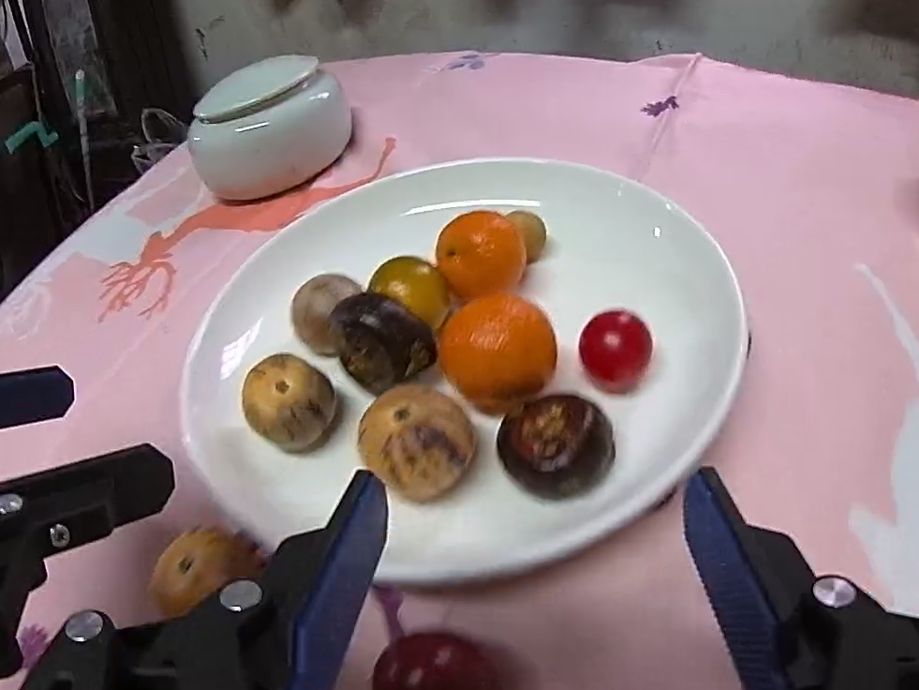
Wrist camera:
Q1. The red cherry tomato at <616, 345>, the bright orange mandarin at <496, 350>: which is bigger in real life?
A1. the bright orange mandarin

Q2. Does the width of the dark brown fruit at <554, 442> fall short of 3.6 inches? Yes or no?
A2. yes

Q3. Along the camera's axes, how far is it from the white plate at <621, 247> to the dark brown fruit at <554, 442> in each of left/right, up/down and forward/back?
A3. left by 1.5 inches, then down by 3.2 inches, then back by 3.9 inches

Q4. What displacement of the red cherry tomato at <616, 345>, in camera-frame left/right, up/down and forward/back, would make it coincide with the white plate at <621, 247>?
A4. right by 0.5 inches, then up by 1.9 inches, then forward by 2.8 inches

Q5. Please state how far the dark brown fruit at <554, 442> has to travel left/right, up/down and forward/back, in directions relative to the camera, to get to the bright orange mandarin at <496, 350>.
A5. left by 0.8 inches, then up by 1.2 inches, then forward by 0.7 inches

